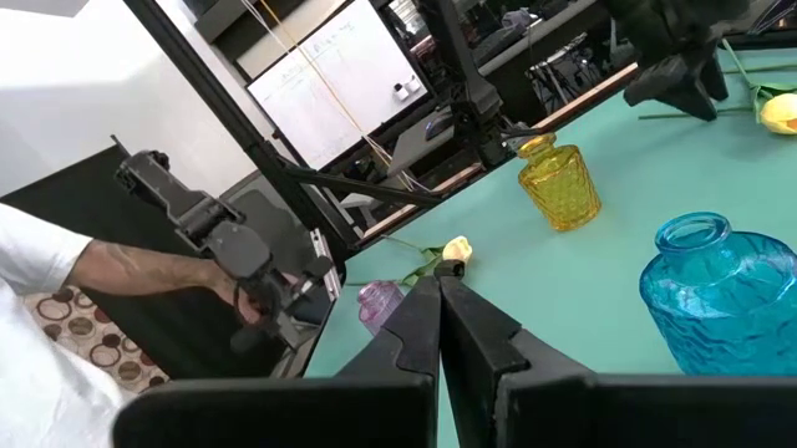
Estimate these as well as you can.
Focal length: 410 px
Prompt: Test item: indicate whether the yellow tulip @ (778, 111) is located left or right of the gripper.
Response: Right.

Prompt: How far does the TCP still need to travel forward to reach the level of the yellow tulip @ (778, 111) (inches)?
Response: 10.8 inches.

